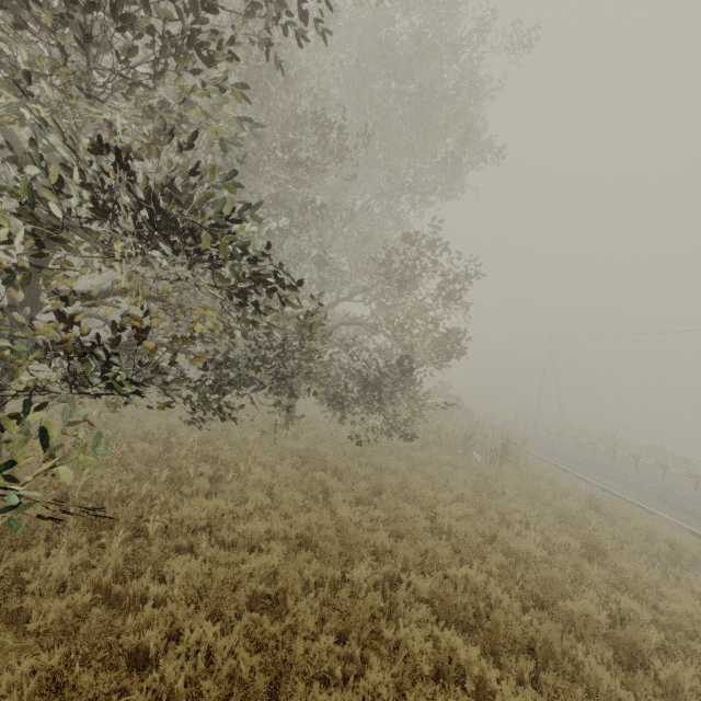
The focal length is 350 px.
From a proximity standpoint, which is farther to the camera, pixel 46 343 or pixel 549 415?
pixel 549 415

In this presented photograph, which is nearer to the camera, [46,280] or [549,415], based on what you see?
[46,280]

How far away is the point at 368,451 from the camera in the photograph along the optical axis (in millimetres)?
13508

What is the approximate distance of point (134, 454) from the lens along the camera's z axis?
916 centimetres

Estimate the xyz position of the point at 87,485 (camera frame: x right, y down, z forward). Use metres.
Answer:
(-5.48, 2.81, 7.29)

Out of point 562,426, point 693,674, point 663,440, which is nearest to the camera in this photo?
point 693,674

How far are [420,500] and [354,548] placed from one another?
329cm

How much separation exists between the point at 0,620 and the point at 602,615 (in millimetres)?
8071

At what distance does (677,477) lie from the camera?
23141 millimetres

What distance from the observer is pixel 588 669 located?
4.38m

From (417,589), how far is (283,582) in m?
2.20

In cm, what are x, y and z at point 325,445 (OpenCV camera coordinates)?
(-96, 368, 1361)

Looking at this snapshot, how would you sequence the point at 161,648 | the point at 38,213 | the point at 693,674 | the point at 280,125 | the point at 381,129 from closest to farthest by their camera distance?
the point at 161,648, the point at 693,674, the point at 38,213, the point at 280,125, the point at 381,129

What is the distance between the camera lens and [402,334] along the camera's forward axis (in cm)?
1311

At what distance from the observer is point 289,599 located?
14.9 feet

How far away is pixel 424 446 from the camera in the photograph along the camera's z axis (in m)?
17.4

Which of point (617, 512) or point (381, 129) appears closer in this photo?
point (617, 512)

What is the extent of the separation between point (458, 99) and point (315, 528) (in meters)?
13.9

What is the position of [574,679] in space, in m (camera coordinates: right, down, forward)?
(3.10, 4.55, 4.85)

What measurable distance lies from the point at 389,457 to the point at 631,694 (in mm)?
9338

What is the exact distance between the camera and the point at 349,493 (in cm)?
947

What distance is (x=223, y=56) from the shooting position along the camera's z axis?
10.9 feet

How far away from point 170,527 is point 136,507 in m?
0.69
